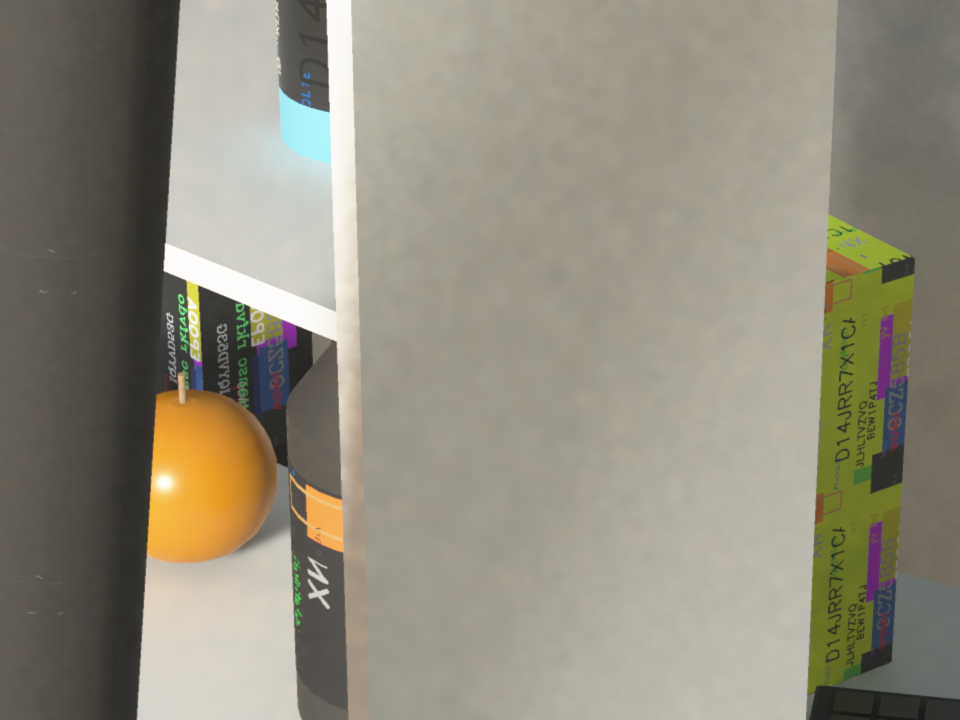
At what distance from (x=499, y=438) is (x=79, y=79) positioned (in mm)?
272

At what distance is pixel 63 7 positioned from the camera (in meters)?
0.562

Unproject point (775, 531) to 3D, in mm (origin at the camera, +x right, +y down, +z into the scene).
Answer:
(87, 51, 933)

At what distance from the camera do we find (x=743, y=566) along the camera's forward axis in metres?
0.926

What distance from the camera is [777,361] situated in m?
0.907

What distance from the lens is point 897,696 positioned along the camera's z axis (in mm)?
1327

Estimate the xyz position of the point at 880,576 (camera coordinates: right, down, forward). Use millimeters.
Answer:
(172, 93, 1358)

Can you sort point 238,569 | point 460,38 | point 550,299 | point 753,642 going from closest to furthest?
point 460,38, point 550,299, point 753,642, point 238,569

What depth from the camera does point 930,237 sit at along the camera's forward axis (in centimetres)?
168.0

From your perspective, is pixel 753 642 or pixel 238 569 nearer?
pixel 753 642

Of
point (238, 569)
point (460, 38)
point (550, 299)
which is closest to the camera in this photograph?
point (460, 38)

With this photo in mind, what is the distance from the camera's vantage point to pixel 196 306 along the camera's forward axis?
1.285m

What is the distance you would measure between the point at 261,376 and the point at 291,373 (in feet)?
0.051

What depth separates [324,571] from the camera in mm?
929

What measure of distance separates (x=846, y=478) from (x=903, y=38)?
1.286ft

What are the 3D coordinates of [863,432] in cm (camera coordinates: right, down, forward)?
(16.0, 3.0, 131.8)

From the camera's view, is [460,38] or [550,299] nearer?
[460,38]

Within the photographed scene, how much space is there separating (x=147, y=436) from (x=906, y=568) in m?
1.184

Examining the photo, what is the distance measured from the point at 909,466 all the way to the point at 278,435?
0.520 m

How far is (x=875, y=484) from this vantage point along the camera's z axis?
1334 mm

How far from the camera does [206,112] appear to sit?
0.890 m

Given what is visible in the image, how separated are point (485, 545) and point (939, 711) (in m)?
0.532

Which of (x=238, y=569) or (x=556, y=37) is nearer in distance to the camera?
(x=556, y=37)
